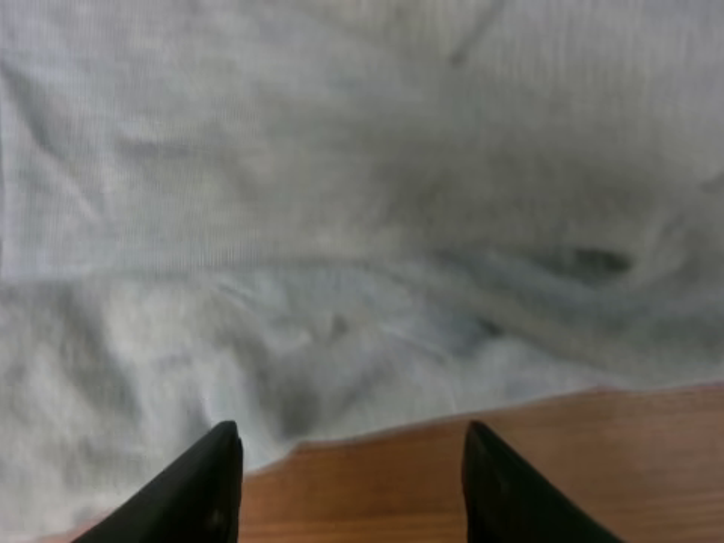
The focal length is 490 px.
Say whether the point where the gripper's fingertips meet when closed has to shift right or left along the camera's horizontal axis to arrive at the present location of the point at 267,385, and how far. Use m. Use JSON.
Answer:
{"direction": "left", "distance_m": 0.023}

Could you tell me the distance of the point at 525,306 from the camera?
0.14m

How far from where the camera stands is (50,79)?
9.8 cm

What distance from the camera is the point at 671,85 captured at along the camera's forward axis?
13.0cm

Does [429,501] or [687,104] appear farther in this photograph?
[429,501]

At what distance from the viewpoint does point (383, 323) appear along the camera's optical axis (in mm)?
131

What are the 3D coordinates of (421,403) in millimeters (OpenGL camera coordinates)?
(17, -37, -138)

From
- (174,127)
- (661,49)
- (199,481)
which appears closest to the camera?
(199,481)

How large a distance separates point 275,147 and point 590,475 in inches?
5.83

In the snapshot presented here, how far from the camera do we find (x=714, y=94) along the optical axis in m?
0.13

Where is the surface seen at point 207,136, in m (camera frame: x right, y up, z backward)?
(-0.034, 0.030, -0.108)

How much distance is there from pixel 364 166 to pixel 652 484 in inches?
6.02

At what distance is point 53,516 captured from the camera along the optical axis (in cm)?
13.1

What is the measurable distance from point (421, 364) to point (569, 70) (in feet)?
0.28

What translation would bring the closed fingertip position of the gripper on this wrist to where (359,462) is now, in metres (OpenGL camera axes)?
(0.001, -0.023, -0.050)

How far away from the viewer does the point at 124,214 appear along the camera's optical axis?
4.34 inches

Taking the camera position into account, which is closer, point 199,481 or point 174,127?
point 199,481

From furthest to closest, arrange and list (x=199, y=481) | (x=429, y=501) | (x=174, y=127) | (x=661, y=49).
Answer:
(x=429, y=501), (x=661, y=49), (x=174, y=127), (x=199, y=481)

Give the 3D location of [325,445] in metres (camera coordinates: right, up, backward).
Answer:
(-0.011, -0.051, -0.142)

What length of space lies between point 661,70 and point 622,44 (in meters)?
0.01

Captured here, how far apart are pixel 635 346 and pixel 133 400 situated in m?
0.14

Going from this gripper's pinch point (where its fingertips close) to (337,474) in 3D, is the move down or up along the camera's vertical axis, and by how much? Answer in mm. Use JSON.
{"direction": "down", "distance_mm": 26}

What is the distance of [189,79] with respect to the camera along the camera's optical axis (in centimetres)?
10.4

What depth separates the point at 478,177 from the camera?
126 millimetres

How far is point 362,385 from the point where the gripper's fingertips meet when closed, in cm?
3.7

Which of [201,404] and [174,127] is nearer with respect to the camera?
[174,127]

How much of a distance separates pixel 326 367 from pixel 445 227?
48mm
